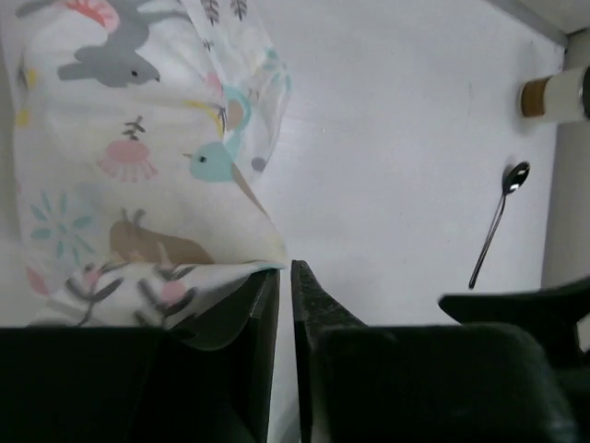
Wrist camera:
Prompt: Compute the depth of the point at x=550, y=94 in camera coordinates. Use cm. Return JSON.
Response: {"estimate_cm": 50.7}

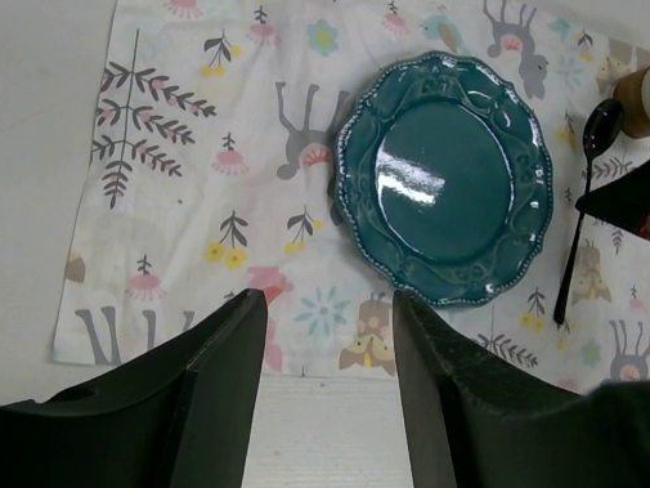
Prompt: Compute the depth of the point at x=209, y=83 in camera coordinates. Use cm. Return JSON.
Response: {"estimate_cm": 35.2}

